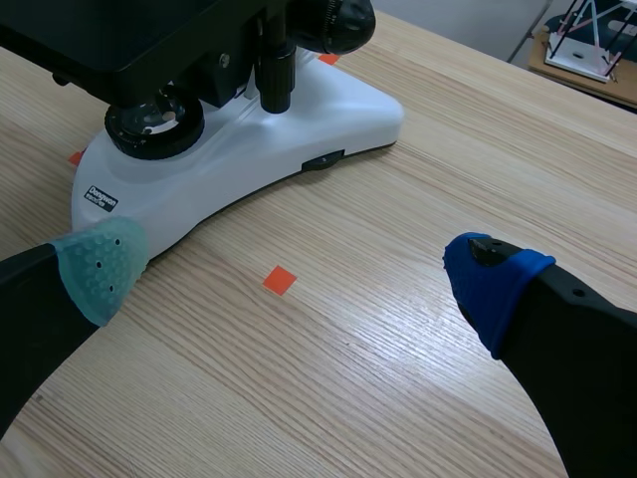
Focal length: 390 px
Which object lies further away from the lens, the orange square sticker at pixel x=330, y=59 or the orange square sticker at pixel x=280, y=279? The orange square sticker at pixel x=330, y=59 lies farther out.
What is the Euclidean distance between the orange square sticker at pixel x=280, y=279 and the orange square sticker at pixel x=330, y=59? About 10.8 in apart.
